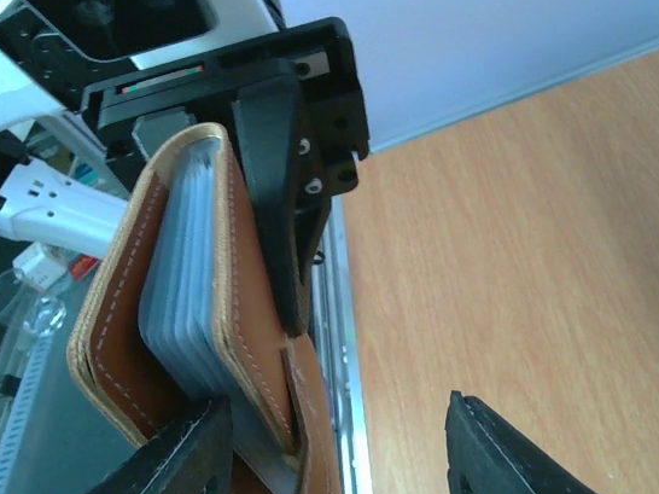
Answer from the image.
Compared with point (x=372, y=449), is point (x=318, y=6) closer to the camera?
No.
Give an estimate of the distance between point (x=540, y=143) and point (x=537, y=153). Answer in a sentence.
The actual distance between point (x=540, y=143) and point (x=537, y=153) is close to 0.018 m.
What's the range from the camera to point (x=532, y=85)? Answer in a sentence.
The distance from the camera to point (x=532, y=85) is 0.665 m.
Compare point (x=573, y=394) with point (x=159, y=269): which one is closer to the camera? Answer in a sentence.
Checking point (x=573, y=394) against point (x=159, y=269), the one with less depth is point (x=159, y=269).
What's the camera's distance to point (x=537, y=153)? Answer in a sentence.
The distance between the lens and point (x=537, y=153) is 0.566 m.
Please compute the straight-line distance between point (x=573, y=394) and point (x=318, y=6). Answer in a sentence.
The segment joining point (x=573, y=394) and point (x=318, y=6) has a length of 0.518 m.
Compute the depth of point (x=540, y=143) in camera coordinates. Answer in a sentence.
The estimated depth of point (x=540, y=143) from the camera is 0.573 m.
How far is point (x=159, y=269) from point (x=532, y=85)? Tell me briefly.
Straight-line distance, point (x=159, y=269) to point (x=532, y=85): 0.697 m.
